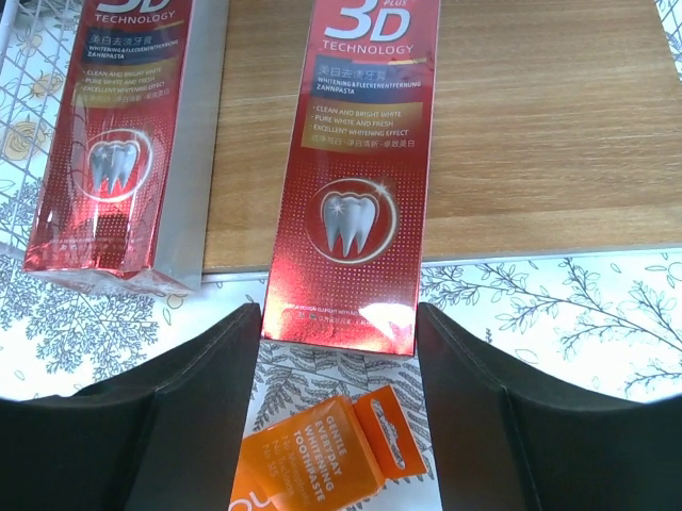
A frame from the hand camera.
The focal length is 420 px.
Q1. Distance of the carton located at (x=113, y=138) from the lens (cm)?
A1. 17.6 centimetres

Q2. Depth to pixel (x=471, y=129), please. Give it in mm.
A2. 207 millimetres

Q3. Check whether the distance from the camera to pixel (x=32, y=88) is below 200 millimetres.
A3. No

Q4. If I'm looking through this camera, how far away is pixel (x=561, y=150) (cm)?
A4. 20.0 centimetres

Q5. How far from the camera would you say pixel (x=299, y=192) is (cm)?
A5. 16.0 centimetres

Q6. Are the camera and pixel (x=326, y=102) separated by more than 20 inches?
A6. No

